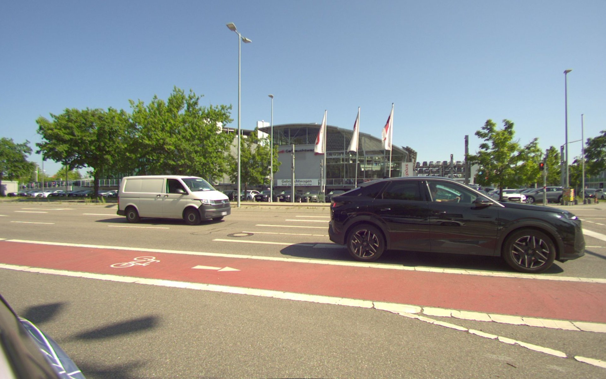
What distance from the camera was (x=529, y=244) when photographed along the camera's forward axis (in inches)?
206

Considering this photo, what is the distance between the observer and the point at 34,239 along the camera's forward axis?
9.61 metres

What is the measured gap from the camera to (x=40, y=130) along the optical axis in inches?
1384

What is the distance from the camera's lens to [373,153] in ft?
155

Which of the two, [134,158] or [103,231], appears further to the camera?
[134,158]

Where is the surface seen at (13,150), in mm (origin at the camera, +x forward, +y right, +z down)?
(48494, -43943, -5628)

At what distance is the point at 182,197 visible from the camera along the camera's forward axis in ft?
39.7

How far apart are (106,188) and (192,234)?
65964 mm

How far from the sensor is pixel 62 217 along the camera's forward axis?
16492mm

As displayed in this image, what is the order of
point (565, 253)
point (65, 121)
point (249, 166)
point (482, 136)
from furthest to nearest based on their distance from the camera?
point (65, 121) → point (249, 166) → point (482, 136) → point (565, 253)

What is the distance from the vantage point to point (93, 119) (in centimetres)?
3780

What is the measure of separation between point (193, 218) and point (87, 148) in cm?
3250

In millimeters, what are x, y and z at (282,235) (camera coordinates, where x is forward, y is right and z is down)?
(9616, -489, 1401)

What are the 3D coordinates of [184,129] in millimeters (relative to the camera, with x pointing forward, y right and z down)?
(34940, -12673, -6381)

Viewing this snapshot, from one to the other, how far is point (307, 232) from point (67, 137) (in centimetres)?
3637

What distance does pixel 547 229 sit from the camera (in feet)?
17.5

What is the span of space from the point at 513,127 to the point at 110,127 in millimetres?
40299

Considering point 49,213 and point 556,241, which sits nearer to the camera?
point 556,241

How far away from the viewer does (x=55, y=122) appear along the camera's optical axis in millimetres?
39242

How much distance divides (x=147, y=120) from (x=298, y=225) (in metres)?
26.5

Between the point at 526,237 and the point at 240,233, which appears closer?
the point at 526,237

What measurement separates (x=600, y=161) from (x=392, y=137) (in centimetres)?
2639

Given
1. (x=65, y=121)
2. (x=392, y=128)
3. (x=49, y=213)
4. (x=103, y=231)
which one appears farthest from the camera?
(x=65, y=121)
